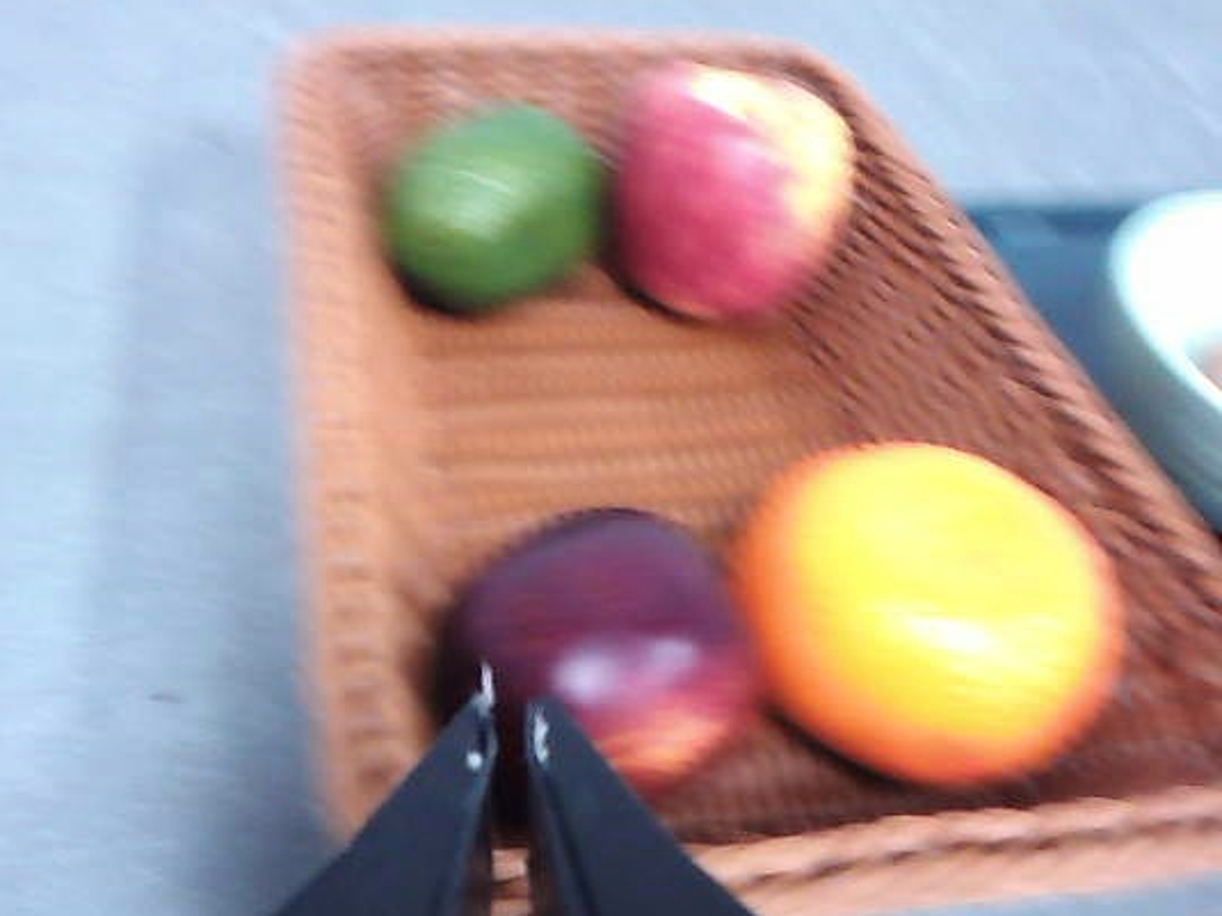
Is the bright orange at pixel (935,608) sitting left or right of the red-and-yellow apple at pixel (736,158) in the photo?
right
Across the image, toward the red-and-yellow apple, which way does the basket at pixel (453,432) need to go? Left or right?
right
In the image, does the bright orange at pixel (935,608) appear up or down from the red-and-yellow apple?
down
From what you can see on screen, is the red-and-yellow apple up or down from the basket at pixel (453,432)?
up
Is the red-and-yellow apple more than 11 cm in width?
no
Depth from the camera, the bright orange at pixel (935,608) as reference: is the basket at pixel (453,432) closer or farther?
farther
